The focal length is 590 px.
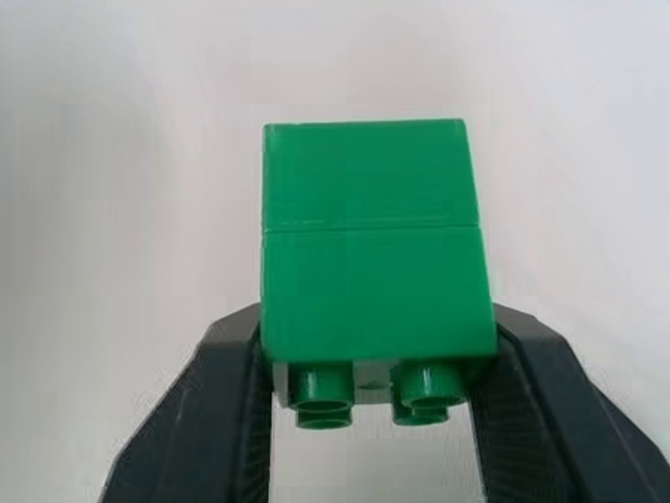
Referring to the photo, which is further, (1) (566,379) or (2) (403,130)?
(2) (403,130)

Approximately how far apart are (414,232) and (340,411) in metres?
0.03

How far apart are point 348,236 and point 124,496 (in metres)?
0.04

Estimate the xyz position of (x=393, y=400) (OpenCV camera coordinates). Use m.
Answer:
(0.009, 0.023, 0.092)

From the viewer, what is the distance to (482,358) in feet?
0.25

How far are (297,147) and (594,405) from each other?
2.10 inches

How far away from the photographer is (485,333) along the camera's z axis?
7.8cm

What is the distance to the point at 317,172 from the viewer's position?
0.09m

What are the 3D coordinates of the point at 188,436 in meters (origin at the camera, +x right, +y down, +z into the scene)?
(-0.016, 0.020, 0.064)

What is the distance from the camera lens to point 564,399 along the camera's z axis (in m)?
0.07

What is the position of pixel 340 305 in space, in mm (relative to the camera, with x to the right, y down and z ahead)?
(1, 7, 79)

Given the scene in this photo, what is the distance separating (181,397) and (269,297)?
1.8 centimetres

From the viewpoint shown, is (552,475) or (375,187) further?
(375,187)

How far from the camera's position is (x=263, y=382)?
0.08 m

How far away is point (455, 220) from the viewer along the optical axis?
0.09 m

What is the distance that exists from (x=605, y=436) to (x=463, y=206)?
0.04 meters

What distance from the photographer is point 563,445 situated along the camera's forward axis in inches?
2.40

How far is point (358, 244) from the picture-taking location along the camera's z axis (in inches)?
3.25

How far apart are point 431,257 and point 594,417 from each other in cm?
2.9

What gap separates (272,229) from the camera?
83 mm
